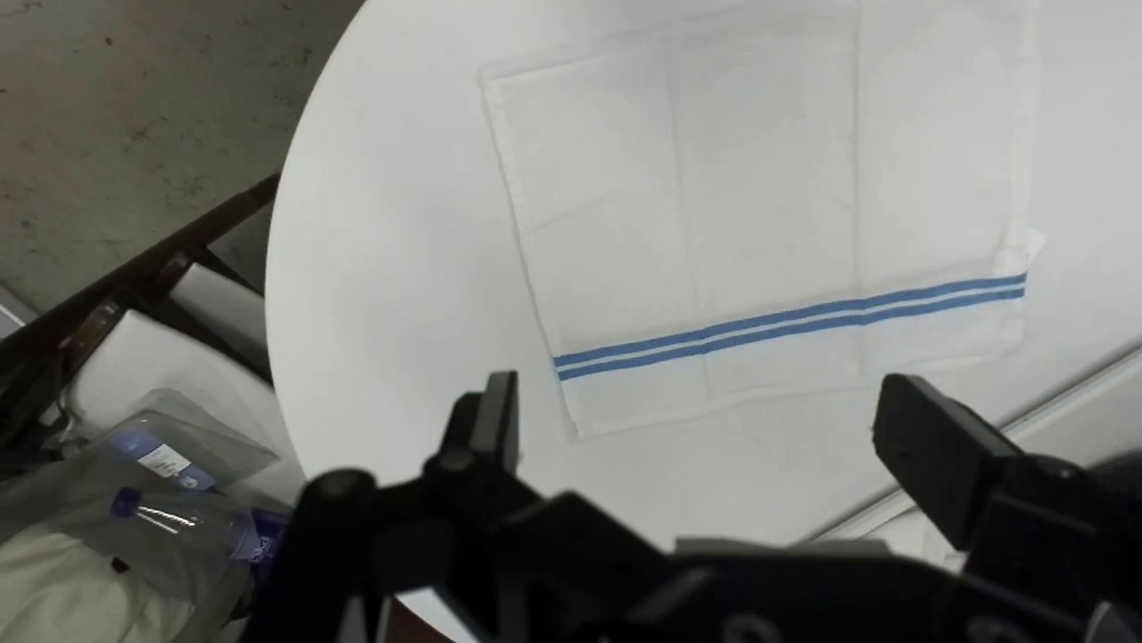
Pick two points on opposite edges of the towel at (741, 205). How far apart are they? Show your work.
Real size ≈ 41.2 cm
Edges: (520, 248), (1029, 150)
Size in the image = √((1029 - 520)² + (248 - 150)²) = 518 px
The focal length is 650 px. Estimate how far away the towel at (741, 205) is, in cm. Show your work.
Distance = focal length × real size / size in the image = 650 × 41.2 / 518 = 51.7 cm
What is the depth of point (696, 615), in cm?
7.4
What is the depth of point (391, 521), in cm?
10.6
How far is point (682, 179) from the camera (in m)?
0.520
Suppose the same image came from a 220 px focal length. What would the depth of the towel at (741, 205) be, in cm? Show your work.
Distance = focal length × real size / size in the image = 220 × 41.2 / 518 = 17.5 cm
